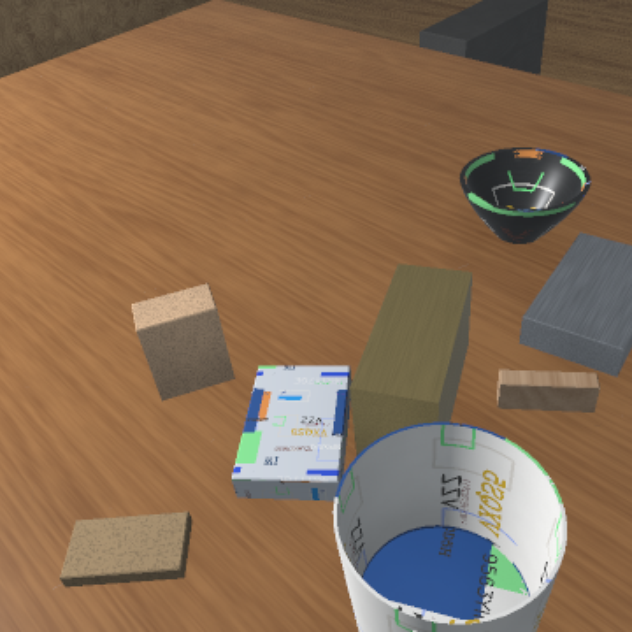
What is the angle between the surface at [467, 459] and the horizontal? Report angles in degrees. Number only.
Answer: 87
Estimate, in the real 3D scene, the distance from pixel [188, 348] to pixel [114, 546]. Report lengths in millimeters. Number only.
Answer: 130
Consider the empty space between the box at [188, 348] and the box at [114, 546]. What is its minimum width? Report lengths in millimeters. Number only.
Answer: 96
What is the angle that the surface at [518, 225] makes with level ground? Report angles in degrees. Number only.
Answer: 60
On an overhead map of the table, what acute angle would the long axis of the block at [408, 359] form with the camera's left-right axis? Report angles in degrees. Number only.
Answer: 72
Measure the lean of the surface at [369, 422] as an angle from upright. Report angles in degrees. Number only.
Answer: 0
